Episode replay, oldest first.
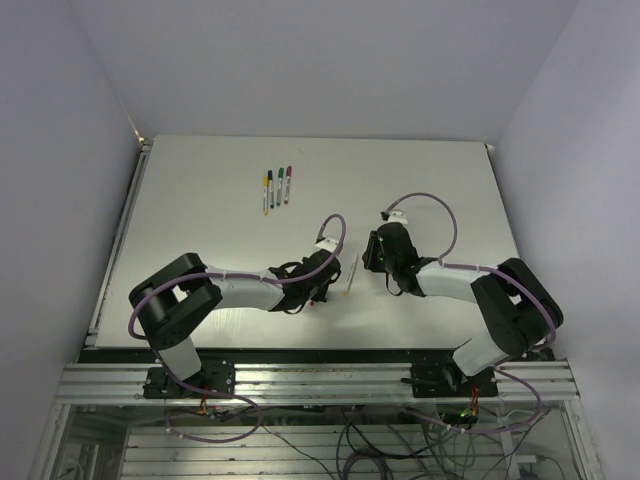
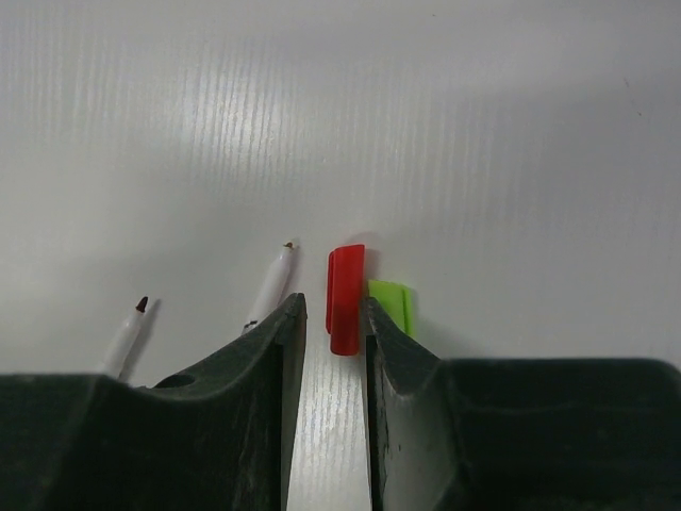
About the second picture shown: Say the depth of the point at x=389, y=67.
Approximately 158 mm.
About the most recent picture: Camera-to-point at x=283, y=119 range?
Approximately 169 mm.
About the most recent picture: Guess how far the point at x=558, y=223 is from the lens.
Approximately 144 mm.
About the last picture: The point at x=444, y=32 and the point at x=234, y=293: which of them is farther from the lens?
The point at x=234, y=293.
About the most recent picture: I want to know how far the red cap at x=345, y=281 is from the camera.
Approximately 156 mm.
